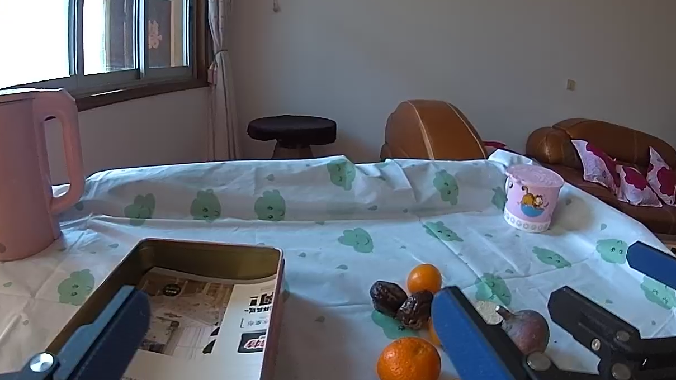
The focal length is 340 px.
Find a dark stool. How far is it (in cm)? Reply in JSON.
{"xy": [294, 133], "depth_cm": 213.6}
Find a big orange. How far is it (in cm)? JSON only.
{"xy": [409, 365], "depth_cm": 19.8}
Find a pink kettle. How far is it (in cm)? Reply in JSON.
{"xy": [14, 206], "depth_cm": 33.6}
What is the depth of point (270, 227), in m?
0.46
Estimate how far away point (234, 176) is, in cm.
50.7
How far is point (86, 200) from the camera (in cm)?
45.9
